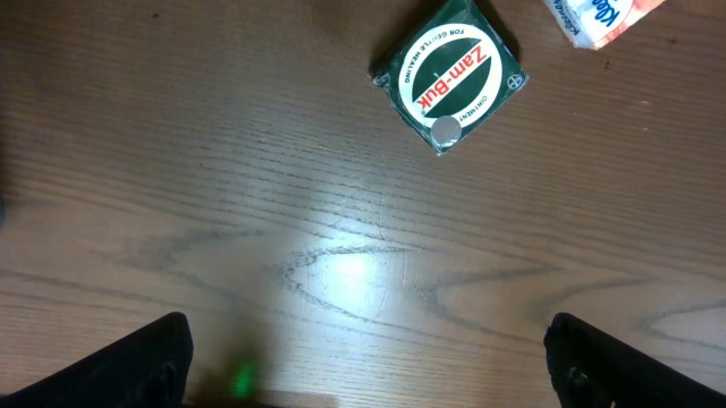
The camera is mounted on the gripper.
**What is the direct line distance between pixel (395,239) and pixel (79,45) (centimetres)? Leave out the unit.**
22.5

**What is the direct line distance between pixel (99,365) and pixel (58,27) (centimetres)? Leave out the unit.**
22.3

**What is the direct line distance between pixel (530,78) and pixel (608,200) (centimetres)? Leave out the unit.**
10.9

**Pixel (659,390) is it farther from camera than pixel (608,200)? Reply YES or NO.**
NO

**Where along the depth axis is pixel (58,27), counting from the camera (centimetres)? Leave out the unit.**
20.2

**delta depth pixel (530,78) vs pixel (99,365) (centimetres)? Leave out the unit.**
15.6

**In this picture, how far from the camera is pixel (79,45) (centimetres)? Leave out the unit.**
20.6

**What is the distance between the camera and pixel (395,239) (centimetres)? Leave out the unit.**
26.8

